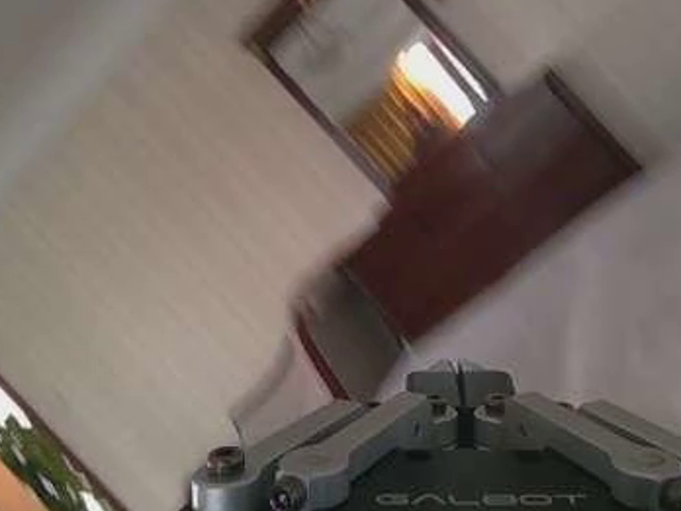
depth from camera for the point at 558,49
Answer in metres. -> ~3.09m.
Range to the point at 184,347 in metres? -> ~3.99m.
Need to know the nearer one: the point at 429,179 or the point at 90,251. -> The point at 429,179.
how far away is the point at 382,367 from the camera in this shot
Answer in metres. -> ~3.26m.
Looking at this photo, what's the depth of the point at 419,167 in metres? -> ~3.06m.
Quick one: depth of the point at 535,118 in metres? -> ~2.75m.
